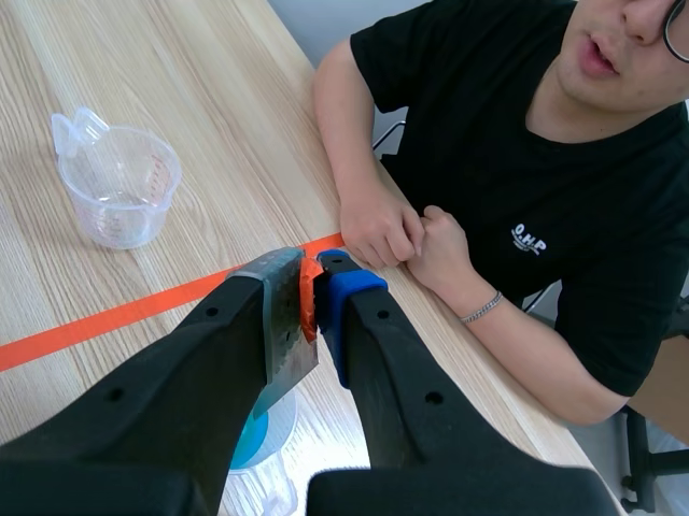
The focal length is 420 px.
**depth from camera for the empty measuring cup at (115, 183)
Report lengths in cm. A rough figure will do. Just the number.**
42

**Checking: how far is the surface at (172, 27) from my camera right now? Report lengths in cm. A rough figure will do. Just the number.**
60

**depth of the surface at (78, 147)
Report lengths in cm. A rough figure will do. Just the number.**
36

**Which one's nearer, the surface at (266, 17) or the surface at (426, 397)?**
surface at (426, 397)

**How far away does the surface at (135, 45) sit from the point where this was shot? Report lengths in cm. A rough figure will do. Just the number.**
55

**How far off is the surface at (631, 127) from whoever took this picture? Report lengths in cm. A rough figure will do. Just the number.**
48

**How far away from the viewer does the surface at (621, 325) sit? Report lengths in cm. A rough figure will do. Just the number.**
51

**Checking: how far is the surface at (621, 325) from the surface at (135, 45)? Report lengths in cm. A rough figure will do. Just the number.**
72

